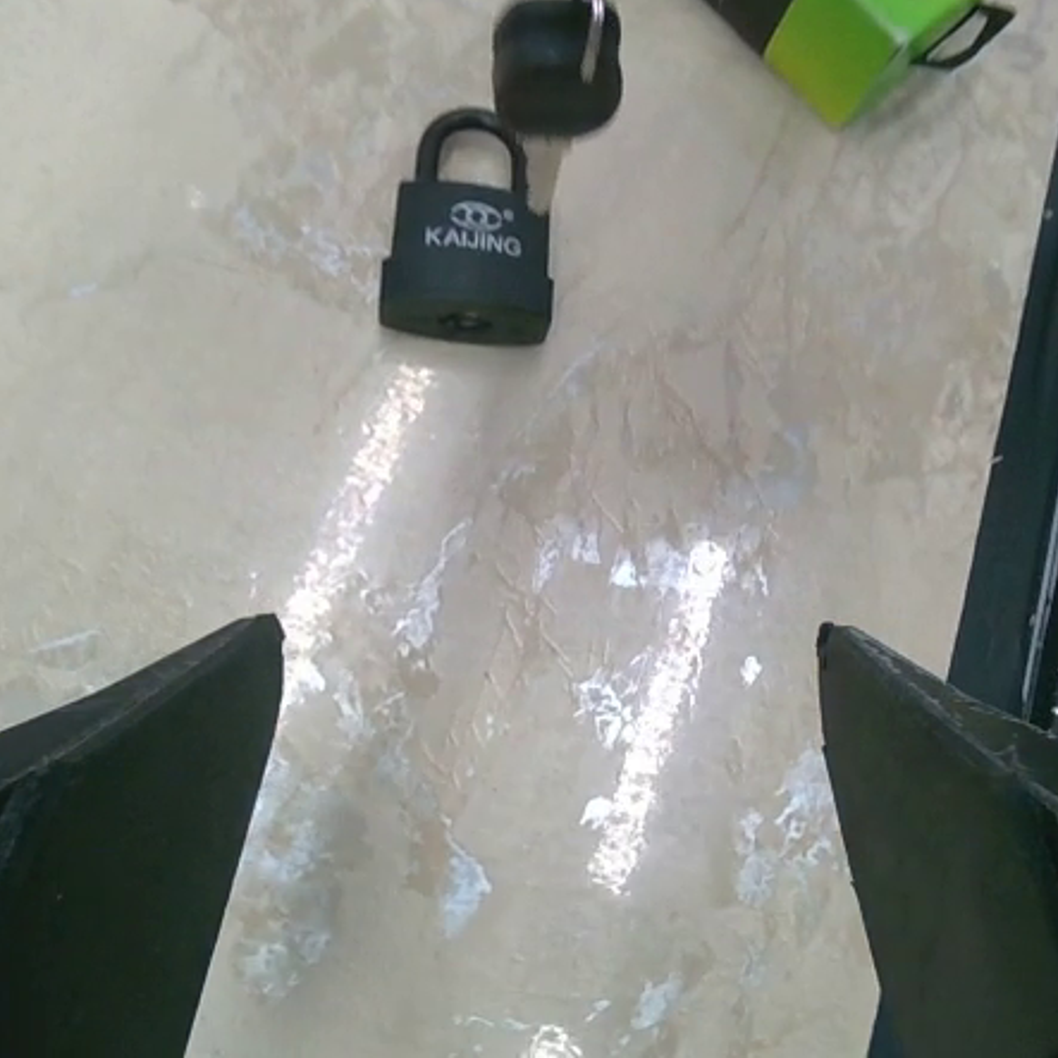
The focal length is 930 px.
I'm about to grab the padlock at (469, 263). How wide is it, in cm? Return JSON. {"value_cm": 5.1}
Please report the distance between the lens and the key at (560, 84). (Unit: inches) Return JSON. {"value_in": 7.8}
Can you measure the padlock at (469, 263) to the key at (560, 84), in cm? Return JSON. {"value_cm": 11.3}
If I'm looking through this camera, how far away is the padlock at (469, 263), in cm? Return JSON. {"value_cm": 30.4}
